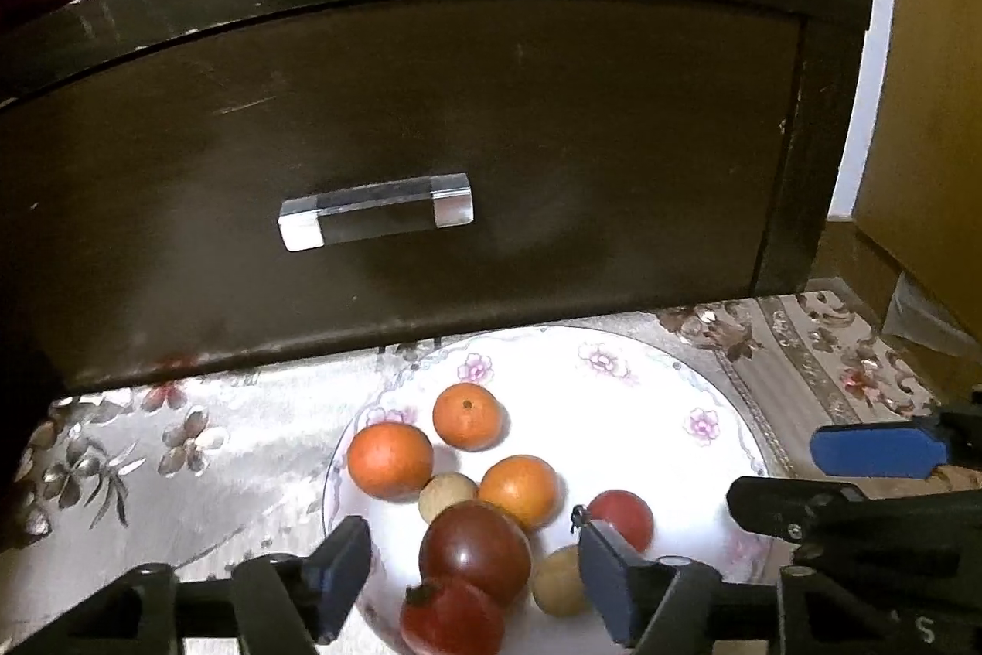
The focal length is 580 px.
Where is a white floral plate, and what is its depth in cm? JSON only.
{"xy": [612, 409], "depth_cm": 26.8}
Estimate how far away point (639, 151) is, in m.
0.259
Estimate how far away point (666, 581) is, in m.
0.097
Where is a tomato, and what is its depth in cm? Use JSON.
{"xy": [452, 626], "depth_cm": 16.1}
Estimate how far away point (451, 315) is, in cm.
31.3
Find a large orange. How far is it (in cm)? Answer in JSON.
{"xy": [521, 482], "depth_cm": 21.7}
